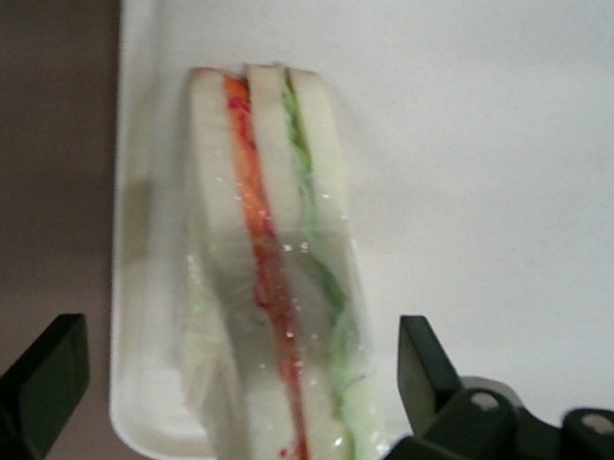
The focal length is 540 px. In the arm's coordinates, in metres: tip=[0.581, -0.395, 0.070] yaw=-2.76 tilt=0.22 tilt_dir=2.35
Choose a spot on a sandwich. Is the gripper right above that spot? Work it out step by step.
Sandwich: pixel (277, 270)
Spot straight below the gripper: (247, 323)
Gap right in the picture: about 0.010 m
Gap up in the picture: about 0.012 m
Picture right, in the arm's axes = (cos(yaw), sin(yaw)) = (cos(-2.76), sin(-2.76)) = (-0.928, -0.372)
Picture up, in the arm's axes = (-sin(yaw), cos(yaw)) = (0.372, -0.928)
Move = gap right * picture right + gap up * picture up = 0.010 * (-0.928, -0.372) + 0.012 * (0.372, -0.928) = (-0.005, -0.015) m
Goal = tip + move = (0.581, -0.395) + (-0.005, -0.015) = (0.576, -0.410) m
Distance to move = sqrt((-0.005)^2 + (-0.015)^2) = 0.016 m
Lined up (within 0.02 m)? 0.016 < 0.02, so yes
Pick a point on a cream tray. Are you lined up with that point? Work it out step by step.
Cream tray: pixel (506, 90)
Spot straight below the gripper: (247, 323)
Gap right in the picture: about 0.109 m
Gap up in the picture: about 0.052 m
Picture right, in the arm's axes = (cos(yaw), sin(yaw)) = (cos(-2.76), sin(-2.76)) = (-0.928, -0.372)
Picture up, in the arm's axes = (-sin(yaw), cos(yaw)) = (0.372, -0.928)
Move = gap right * picture right + gap up * picture up = 0.109 * (-0.928, -0.372) + 0.052 * (0.372, -0.928) = (-0.082, -0.089) m
Goal = tip + move = (0.581, -0.395) + (-0.082, -0.089) = (0.499, -0.484) m
Distance to move = sqrt((-0.082)^2 + (-0.089)^2) = 0.121 m
Lined up (within 0.02 m)? 0.121 >= 0.02, so no
